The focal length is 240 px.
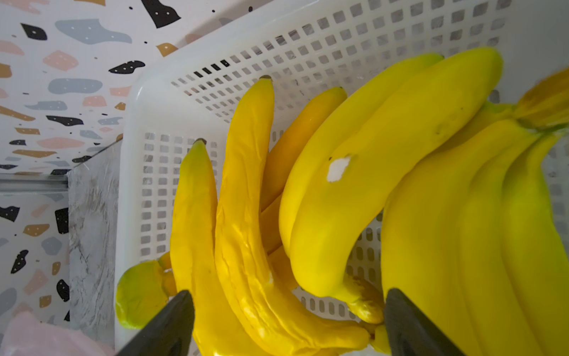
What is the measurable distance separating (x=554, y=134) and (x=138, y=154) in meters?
0.286

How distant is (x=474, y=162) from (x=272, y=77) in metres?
0.153

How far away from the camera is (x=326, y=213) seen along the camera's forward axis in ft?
0.400

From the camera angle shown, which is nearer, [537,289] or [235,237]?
[537,289]

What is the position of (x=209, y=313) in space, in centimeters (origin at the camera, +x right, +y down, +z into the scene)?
(-4.8, 8.0, 15.7)

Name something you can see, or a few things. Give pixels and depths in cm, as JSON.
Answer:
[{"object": "white basket", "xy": [161, 109], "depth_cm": 23.6}]

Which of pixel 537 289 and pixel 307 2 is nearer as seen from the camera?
pixel 537 289

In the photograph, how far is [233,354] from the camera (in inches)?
6.03

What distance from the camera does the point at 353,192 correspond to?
0.117 metres

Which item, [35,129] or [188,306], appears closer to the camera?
[188,306]

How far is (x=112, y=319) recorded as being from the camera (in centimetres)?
41.8

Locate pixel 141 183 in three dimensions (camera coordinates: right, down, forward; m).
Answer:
(-0.135, 0.004, 0.230)

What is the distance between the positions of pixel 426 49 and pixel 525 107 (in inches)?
3.52

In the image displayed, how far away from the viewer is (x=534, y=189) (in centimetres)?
10.9

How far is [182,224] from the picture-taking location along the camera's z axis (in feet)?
0.543

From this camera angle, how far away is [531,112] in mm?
90

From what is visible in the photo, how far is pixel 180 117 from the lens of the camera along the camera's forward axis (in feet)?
0.820

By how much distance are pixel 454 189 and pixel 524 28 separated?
0.374ft
